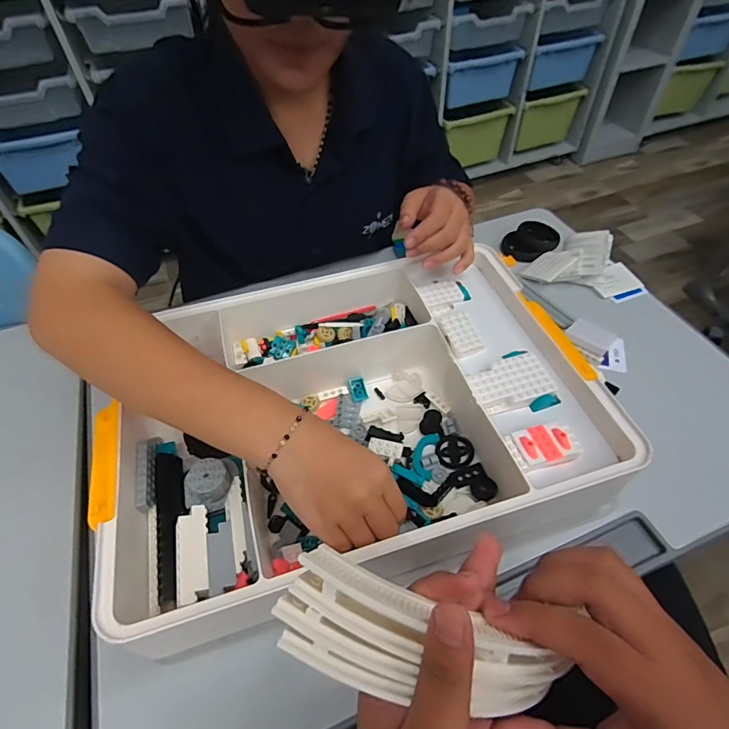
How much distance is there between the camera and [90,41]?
3.548ft

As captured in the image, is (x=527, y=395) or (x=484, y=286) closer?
(x=527, y=395)

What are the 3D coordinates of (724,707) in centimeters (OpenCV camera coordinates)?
(17.4, 16.6, 22.0)

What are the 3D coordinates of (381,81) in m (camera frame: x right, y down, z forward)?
(0.019, -0.322, 0.516)

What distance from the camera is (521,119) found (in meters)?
1.63

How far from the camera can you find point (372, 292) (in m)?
0.54

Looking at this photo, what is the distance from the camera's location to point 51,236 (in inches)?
16.06

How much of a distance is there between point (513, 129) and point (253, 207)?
1503mm

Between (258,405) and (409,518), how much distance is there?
0.564 ft

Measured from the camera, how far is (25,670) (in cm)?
35.9

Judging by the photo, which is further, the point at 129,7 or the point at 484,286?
the point at 129,7

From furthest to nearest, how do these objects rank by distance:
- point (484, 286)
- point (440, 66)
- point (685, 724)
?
point (440, 66), point (484, 286), point (685, 724)

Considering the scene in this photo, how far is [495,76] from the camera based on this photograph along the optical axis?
4.940 feet

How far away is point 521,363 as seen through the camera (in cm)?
43.5

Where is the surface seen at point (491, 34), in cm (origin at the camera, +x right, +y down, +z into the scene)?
(39.3, -102.0, 140.2)

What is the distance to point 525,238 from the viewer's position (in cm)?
63.3

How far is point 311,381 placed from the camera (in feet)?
1.57

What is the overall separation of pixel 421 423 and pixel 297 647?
0.888 feet

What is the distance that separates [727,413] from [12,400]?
2.646ft

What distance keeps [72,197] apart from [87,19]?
0.99m

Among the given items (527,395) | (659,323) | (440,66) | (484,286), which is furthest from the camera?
(440,66)

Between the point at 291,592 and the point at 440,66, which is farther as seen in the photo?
the point at 440,66

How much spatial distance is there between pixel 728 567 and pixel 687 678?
40.38 inches
